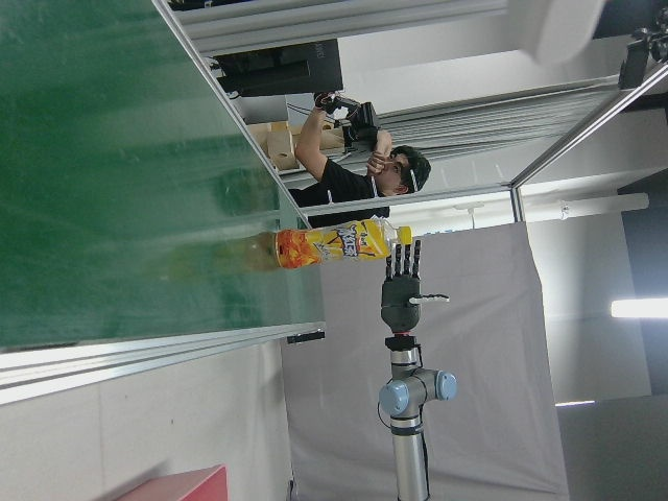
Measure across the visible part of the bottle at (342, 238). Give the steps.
True size ≈ 6.1 cm
Edges: (340, 224), (345, 259)
Size in the image = √((345 - 340)² + (259 - 224)²) = 35 px
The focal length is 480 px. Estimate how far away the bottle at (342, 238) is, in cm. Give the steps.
Depth = focal length · true size / size in the image = 480 · 6.1 / 35 = 83.7 cm
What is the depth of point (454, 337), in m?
1.674
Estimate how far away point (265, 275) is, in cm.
65.8
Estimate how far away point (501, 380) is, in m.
1.645
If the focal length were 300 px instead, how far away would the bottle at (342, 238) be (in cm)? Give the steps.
Depth = focal length · true size / size in the image = 300 · 6.1 / 35 = 52.3 cm
